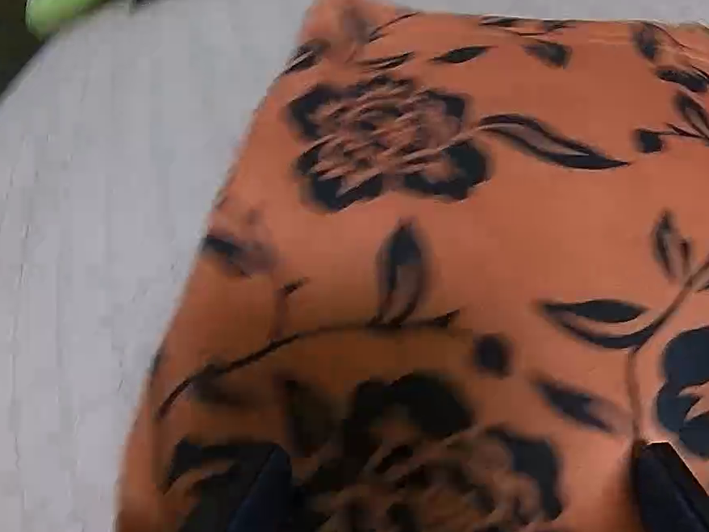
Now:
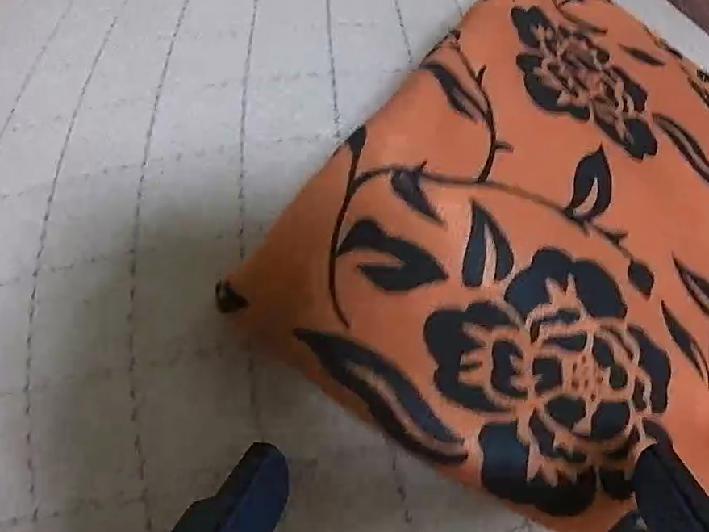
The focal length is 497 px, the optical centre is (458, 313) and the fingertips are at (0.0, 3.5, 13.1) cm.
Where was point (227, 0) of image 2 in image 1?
[90, 228]
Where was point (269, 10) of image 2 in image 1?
[122, 222]
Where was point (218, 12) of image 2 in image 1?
[86, 247]
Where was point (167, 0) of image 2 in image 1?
[49, 257]
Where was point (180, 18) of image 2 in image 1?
[57, 276]
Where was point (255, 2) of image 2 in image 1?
[108, 220]
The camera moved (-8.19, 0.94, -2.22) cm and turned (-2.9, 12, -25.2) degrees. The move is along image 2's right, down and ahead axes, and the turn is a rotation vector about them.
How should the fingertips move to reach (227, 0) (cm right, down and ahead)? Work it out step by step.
In image 1: (90, 228)
Lens distortion: too large to triangulate
Estimated depth ≈ 17.3 cm
Right of the camera ≈ -10.4 cm
Down from the camera ≈ -14.1 cm
From the fingertips = (right, down, depth) - fingertips = (-10.4, -14.1, 17.3) - (0.0, 3.5, 13.1) = (-10.4, -17.6, 4.2) cm
Between the fingers? no
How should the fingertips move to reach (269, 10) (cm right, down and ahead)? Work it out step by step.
In image 1: (122, 222)
Lens distortion: too large to triangulate
Estimated depth ≈ 17.7 cm
Right of the camera ≈ -8.3 cm
Down from the camera ≈ -13.3 cm
From the fingertips = (right, down, depth) - fingertips = (-8.3, -13.3, 17.7) - (0.0, 3.5, 13.1) = (-8.3, -16.8, 4.6) cm
Between the fingers? no
